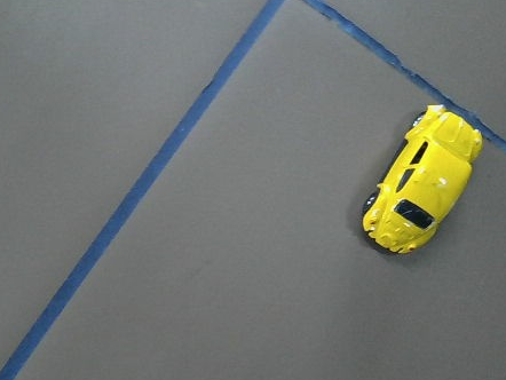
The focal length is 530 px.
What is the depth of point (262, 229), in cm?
35.3
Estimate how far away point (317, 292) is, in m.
0.352
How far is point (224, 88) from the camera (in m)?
0.359
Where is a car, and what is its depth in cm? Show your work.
Pixel: (424, 180)
Opposite edges: (382, 248), (461, 118)
Size in the image = sqrt((461 - 382)^2 + (248 - 118)^2) = 152 px
Actual size: about 10.0 cm
Distance from the camera = focal length * actual size / size in the image = 530 * 10.0 / 152 = 34.9 cm
